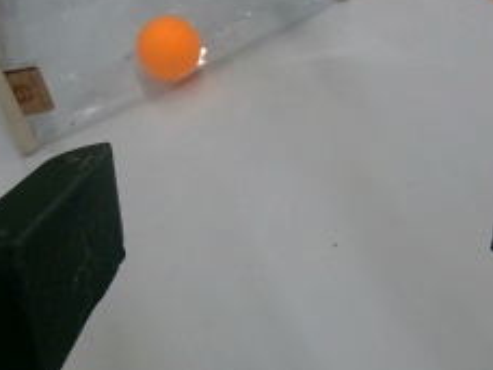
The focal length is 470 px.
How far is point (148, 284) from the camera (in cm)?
24.8
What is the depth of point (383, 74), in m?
0.312
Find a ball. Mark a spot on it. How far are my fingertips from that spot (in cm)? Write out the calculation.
Where the fingertips would meet: pixel (313, 204), depth ≈ 11.2 cm
Ball: pixel (169, 48), depth ≈ 28.7 cm
Ahead = object depth − fingertip depth = 28.7 − 11.2 = 17.5 cm
Right of the fingertips ≈ -7.4 cm
Down from the fingertips ≈ -8.5 cm
Total distance = √(ahead² + right² + down²) = √(17.5² + (-7.4)² + (-8.5)²) = 20.8 cm
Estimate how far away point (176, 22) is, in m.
0.291
